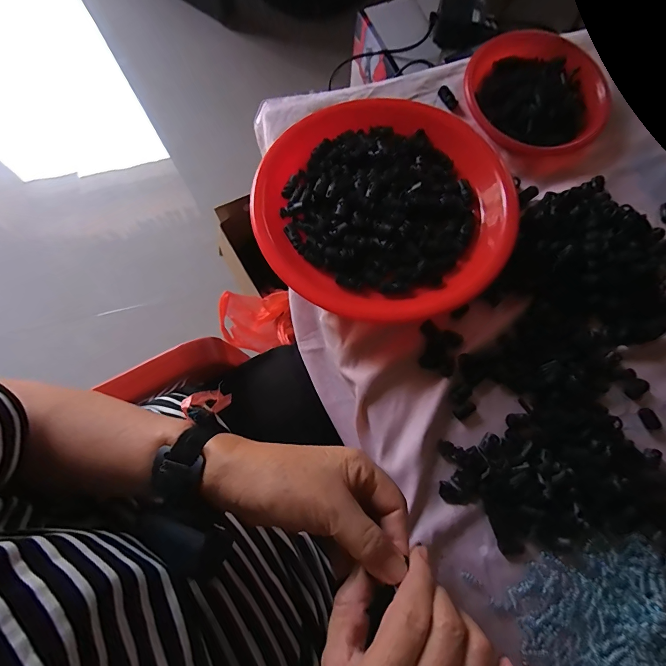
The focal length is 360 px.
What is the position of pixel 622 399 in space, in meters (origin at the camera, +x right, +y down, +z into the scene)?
(0.284, 0.065, 0.357)

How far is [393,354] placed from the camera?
0.36 m

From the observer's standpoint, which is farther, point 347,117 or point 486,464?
point 347,117

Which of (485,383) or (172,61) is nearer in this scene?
(485,383)

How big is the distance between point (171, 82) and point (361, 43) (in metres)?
0.85

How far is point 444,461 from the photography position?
0.34 metres

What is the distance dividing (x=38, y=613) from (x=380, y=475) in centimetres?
19.6

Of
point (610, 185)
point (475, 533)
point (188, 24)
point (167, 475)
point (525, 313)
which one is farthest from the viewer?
point (188, 24)

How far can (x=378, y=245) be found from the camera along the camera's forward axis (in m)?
0.36

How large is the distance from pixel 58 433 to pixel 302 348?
239 millimetres

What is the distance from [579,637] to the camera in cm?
31.0

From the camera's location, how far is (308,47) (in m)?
1.12

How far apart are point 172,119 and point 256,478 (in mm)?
1515

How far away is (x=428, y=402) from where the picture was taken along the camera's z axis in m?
0.35

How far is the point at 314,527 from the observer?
0.745 ft

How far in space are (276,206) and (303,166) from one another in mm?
59

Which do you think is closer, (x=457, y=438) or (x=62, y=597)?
(x=62, y=597)

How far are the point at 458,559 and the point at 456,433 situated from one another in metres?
0.11

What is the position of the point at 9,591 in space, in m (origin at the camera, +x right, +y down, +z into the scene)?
(-0.154, 0.123, 0.173)

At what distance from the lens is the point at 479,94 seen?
16.75 inches

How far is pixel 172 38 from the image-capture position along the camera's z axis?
1110mm

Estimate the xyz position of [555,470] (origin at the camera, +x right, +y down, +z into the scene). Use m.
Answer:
(0.198, 0.122, 0.324)

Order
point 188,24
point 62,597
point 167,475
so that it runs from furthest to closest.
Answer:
point 188,24 > point 167,475 > point 62,597
